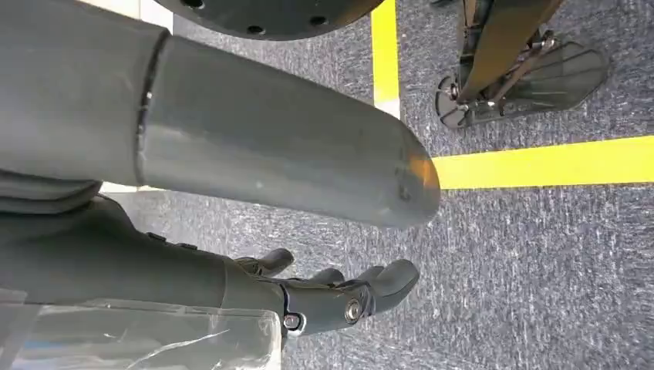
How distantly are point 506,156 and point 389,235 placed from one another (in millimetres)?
259

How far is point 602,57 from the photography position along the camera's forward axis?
44.7 centimetres

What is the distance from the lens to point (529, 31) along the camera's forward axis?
0.290 meters

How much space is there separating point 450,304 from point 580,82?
40.2 centimetres

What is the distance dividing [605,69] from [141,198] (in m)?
1.624

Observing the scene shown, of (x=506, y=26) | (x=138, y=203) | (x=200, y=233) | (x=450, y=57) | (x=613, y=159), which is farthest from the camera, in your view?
(x=138, y=203)

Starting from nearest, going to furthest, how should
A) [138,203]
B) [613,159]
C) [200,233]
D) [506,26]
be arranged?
[506,26]
[613,159]
[200,233]
[138,203]

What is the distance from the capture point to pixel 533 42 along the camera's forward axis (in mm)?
317

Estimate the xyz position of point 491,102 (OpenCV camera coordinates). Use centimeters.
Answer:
(24.3, -12.9, 49.2)

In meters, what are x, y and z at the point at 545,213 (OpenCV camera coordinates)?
(0.326, 0.037, 0.496)

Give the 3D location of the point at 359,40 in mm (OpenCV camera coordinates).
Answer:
(67, -320, 717)

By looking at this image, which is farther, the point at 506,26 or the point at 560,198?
the point at 560,198

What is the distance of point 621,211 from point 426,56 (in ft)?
1.280

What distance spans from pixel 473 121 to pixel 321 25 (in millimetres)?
453

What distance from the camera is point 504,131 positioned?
532 mm

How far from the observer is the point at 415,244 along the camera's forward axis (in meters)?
0.638

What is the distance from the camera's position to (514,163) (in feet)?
1.719

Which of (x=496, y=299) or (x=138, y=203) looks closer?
(x=496, y=299)

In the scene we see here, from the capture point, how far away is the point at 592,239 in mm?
460

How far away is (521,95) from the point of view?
0.493 meters

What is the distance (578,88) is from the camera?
18.15 inches

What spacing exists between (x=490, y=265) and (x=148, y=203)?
1.387 m

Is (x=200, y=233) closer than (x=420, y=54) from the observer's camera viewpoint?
No
